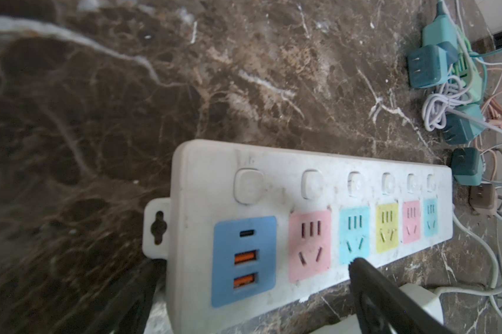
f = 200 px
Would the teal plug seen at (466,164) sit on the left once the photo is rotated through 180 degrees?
Yes.
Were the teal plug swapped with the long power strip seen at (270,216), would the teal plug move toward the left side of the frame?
Yes.
